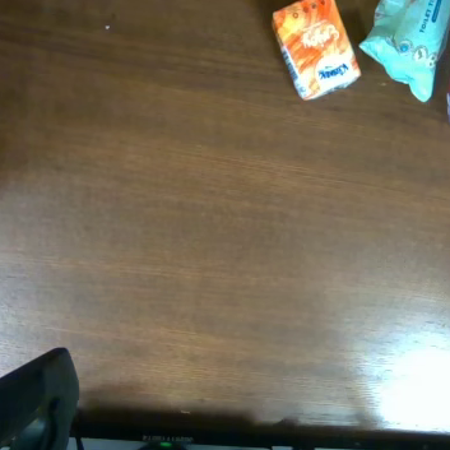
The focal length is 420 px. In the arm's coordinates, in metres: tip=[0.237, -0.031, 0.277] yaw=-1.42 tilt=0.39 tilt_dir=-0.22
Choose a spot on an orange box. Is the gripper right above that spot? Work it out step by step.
Orange box: at (310, 29)
Going straight down, the gripper lands at: (236, 228)
Error right in the picture ≈ 0.059 m
Error up in the picture ≈ 0.169 m
Picture right, in the arm's axes = (cos(yaw), sin(yaw)) = (cos(-1.42), sin(-1.42)) = (0.150, -0.989)
Picture up, in the arm's axes = (-sin(yaw), cos(yaw)) = (0.989, 0.150)
Move = error right * picture right + error up * picture up = 0.059 * (0.150, -0.989) + 0.169 * (0.989, 0.150) = (0.176, -0.033) m
Target = tip + move = (0.237, -0.031) + (0.176, -0.033) = (0.413, -0.064) m
Length of the move = sqrt(0.176^2 + (-0.033)^2) = 0.179 m
Lined up (within 0.02 m)? 0.179 >= 0.02, so no
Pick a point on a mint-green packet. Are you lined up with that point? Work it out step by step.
Mint-green packet: at (406, 41)
Going straight down, the gripper lands at: (236, 228)
Error right in the picture ≈ 0.136 m
Error up in the picture ≈ 0.159 m
Picture right, in the arm's axes = (cos(yaw), sin(yaw)) = (cos(-1.42), sin(-1.42)) = (0.150, -0.989)
Picture up, in the arm's axes = (-sin(yaw), cos(yaw)) = (0.989, 0.150)
Move = error right * picture right + error up * picture up = 0.136 * (0.150, -0.989) + 0.159 * (0.989, 0.150) = (0.178, -0.111) m
Target = tip + move = (0.237, -0.031) + (0.178, -0.111) = (0.415, -0.142) m
Length of the move = sqrt(0.178^2 + (-0.111)^2) = 0.210 m
Lined up (within 0.02 m)? 0.210 >= 0.02, so no
